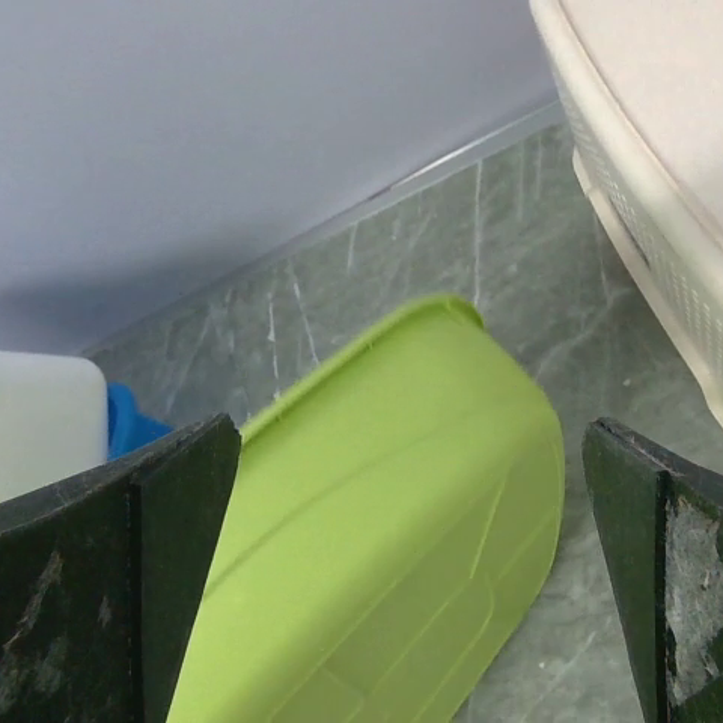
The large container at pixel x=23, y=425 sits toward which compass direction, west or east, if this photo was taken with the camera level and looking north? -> West
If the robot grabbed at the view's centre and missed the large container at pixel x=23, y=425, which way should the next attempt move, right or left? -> Left
